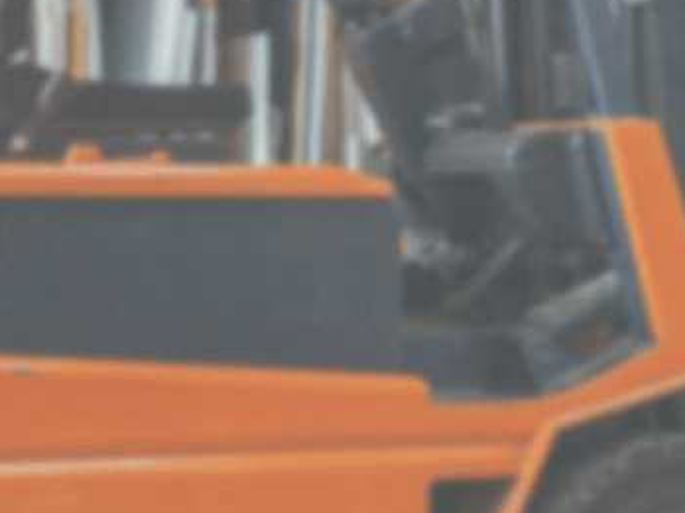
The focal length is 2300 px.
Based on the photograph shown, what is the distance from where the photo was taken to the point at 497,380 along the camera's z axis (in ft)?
12.1

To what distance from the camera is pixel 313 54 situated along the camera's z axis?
214 inches

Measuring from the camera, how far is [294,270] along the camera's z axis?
3.35 meters

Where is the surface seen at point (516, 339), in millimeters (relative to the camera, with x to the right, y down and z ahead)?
(280, 133, 3690)

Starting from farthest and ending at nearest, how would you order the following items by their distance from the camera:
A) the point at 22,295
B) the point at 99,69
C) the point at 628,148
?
the point at 99,69 > the point at 628,148 > the point at 22,295

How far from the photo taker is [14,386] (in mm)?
3146

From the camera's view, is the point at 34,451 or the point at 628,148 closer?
the point at 34,451

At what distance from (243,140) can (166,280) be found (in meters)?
2.06

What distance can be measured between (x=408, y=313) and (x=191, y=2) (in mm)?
1491

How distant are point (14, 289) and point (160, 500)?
355 mm

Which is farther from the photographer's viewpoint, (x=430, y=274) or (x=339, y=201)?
(x=430, y=274)

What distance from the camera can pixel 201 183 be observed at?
10.8 feet

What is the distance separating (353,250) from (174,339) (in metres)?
0.30

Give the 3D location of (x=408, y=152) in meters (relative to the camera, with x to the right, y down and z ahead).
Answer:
(0.12, -0.18, 4.02)

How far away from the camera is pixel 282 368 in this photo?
3.34 meters

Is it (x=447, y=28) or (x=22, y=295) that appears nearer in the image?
(x=22, y=295)

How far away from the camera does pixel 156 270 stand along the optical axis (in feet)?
10.7

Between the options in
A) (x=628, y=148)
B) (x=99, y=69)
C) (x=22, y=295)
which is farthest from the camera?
(x=99, y=69)

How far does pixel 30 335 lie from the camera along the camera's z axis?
3.18 metres

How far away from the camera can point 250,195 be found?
3.32 metres

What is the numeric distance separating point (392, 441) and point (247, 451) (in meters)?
0.24

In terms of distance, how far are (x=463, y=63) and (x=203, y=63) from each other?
4.25 ft

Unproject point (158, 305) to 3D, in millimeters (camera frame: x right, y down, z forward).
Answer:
(-256, 69, 3261)
